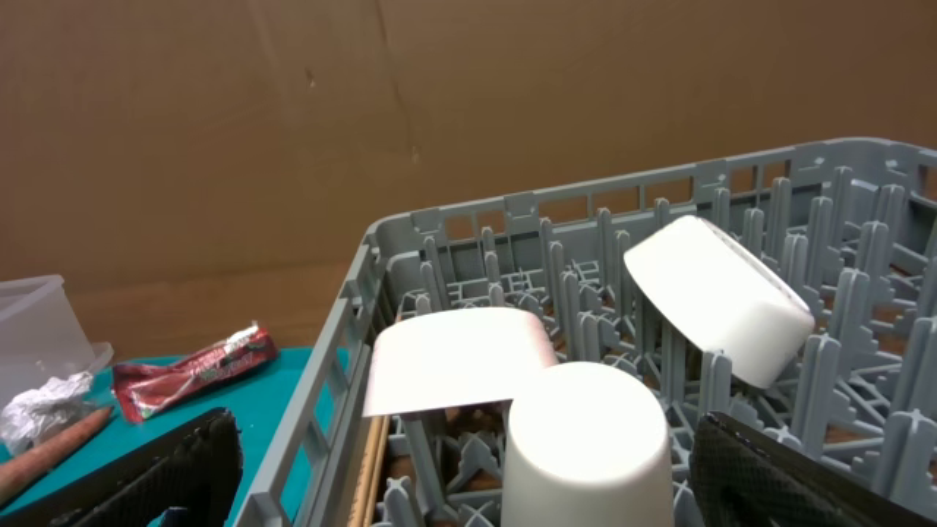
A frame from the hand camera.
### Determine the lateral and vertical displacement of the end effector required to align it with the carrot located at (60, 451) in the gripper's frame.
left by 32.2 centimeters / down by 22.2 centimeters

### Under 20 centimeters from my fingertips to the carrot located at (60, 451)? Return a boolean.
false

